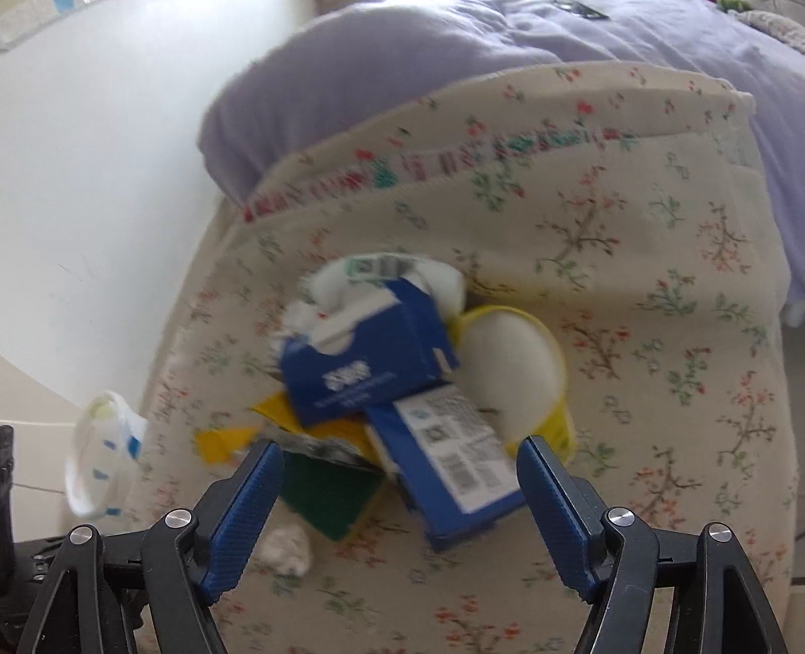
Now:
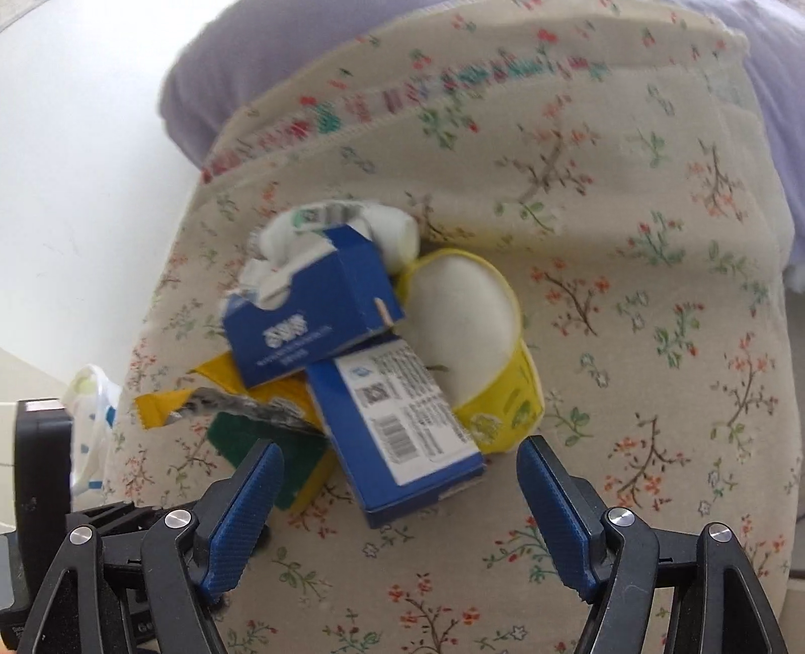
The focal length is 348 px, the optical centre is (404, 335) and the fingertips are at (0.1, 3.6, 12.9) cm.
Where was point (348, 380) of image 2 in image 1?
[410, 422]
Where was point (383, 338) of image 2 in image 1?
[435, 383]
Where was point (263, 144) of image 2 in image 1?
[315, 191]
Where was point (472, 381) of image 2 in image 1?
[524, 422]
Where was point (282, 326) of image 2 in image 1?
[343, 371]
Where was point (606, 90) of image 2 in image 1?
[633, 159]
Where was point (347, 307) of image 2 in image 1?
[411, 356]
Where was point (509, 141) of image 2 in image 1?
[550, 206]
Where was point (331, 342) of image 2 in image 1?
[393, 387]
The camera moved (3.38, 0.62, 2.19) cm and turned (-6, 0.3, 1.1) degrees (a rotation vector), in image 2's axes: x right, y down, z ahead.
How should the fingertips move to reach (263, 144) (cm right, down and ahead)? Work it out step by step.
Match in image 1: (315, 191)
Lens distortion: too large to triangulate
Estimated depth ≈ 23.2 cm
Right of the camera ≈ -11.3 cm
Down from the camera ≈ -15.4 cm
Offset = (right, down, depth) - fingertips = (-11.3, -15.4, 23.2) - (0.1, 3.6, 12.9) = (-11.4, -19.0, 10.3) cm
Between the fingers? no
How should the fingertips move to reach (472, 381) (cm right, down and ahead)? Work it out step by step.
Match in image 1: (524, 422)
Lens distortion: too large to triangulate
Estimated depth ≈ 15.7 cm
Right of the camera = (x - centre x) · depth / focal length = (472 - 404) · 15.7 / 348 = 3.1 cm
Down from the camera = (y - centre y) · depth / focal length = (381 - 335) · 15.7 / 348 = 2.1 cm
Offset = (right, down, depth) - fingertips = (3.1, 2.1, 15.7) - (0.1, 3.6, 12.9) = (3.0, -1.5, 2.8) cm
Between the fingers? no
